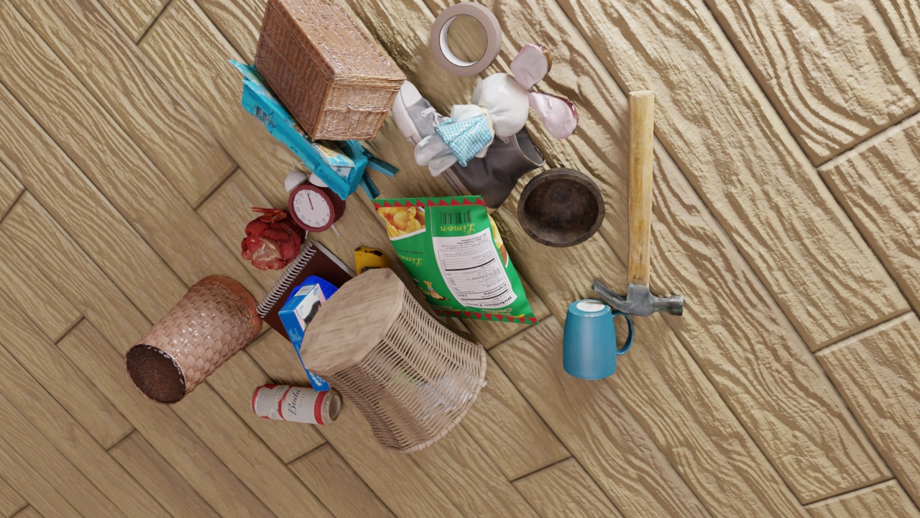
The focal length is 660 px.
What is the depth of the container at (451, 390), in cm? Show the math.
Endpoints: (417, 383), (485, 383)
Real size ≈ 11.5 cm
Apparent size = 485 − 417 = 68 px
Distance = focal length × real size / apparent size = 660 × 11.5 / 68 = 111.6 cm
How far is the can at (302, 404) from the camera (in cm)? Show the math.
Endpoints: (251, 399), (341, 408)
Real size ≈ 17.3 cm
Apparent size = √((341 − 251)² + (408 − 399)²) = 90 px
Distance = focal length × real size / apparent size = 660 × 17.3 / 90 = 126.9 cm
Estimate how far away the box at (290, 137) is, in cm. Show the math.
Endpoints: (229, 60), (362, 180)
Real size ≈ 25.9 cm
Apparent size = √((362 − 229)² + (180 − 60)²) = 179 px
Distance = focal length × real size / apparent size = 660 × 25.9 / 179 = 95.5 cm
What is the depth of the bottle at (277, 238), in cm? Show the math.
Endpoints: (242, 240), (304, 240)
Real size ≈ 10.3 cm
Apparent size = 304 − 242 = 62 px
Distance = focal length × real size / apparent size = 660 × 10.3 / 62 = 109.6 cm
